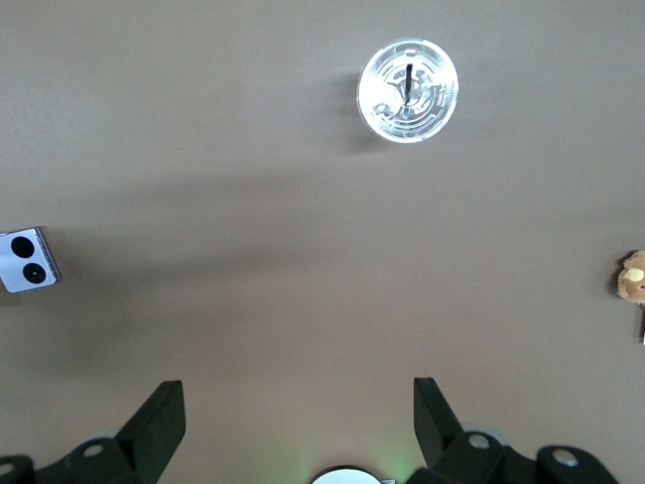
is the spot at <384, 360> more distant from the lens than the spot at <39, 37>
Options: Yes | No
Yes
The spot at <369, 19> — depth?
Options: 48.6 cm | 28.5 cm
48.6 cm
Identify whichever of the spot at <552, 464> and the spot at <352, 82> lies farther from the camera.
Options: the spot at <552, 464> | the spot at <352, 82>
the spot at <352, 82>
